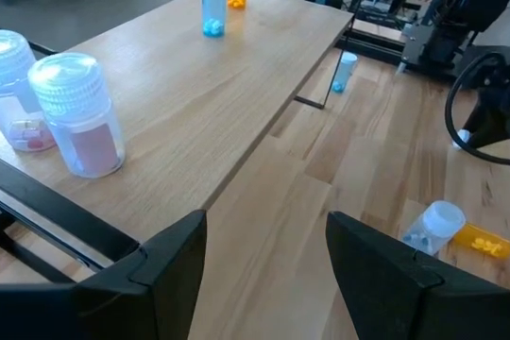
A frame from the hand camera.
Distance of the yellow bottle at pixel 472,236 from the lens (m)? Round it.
The depth is 0.33 m.
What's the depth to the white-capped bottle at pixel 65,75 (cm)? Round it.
I'd say 15 cm.
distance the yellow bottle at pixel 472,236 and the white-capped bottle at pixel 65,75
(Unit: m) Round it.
They're about 0.40 m apart.
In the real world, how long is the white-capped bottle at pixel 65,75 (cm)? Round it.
I'd say 7 cm.
